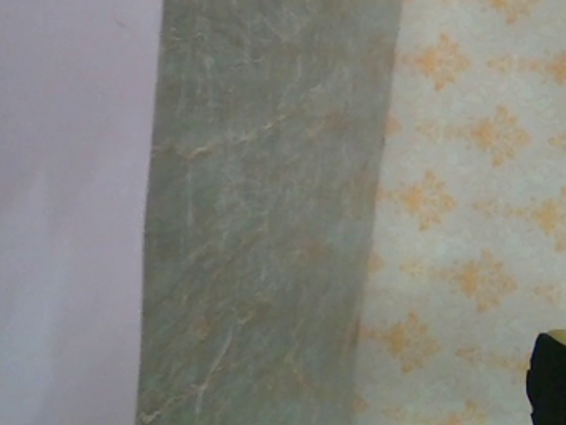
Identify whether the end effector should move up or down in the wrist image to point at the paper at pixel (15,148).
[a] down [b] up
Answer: b
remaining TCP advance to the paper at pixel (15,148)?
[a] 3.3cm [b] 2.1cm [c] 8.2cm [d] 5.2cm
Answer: a
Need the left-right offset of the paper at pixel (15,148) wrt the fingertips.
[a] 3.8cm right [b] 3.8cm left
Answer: b
